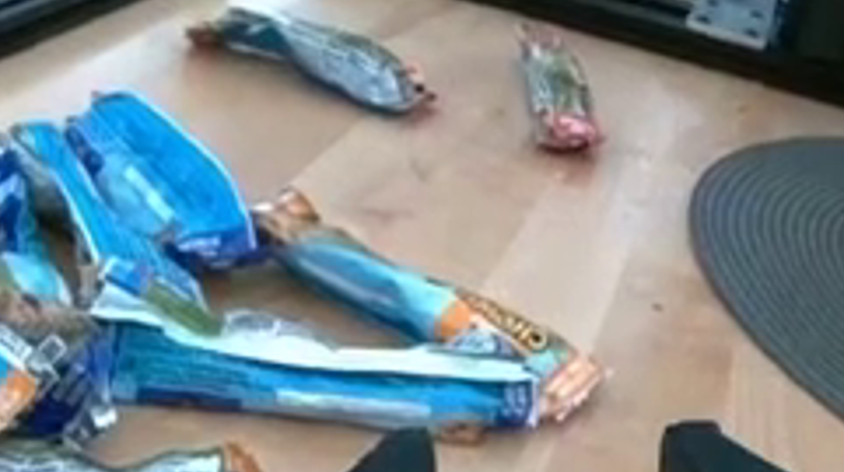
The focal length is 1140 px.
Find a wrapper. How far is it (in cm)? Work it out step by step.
Position in the image: (432, 309)
Edges: (256, 209), (585, 396)
Apparent span = √((585 - 256)² + (396 - 209)²) = 378 px
Actual span ≈ 12.8 cm
Depth = focal length · actual span / apparent span = 1140 · 12.8 / 378 = 38.6 cm
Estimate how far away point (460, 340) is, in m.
0.353
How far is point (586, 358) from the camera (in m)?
0.368
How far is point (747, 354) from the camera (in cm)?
41.0
